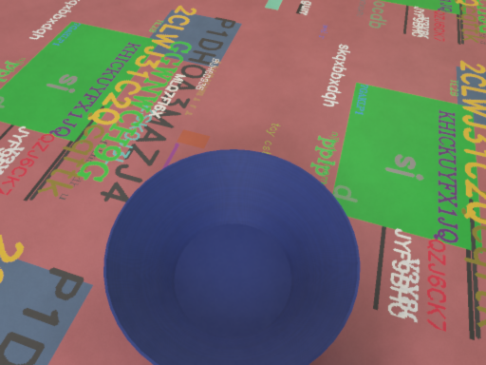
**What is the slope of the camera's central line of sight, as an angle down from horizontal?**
55 degrees

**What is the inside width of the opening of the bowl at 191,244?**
0.16 m

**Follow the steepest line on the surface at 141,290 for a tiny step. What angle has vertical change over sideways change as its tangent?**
55 degrees

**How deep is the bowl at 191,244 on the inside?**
0.05 m

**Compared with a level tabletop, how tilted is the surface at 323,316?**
56 degrees

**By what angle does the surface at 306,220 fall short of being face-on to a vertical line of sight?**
55 degrees

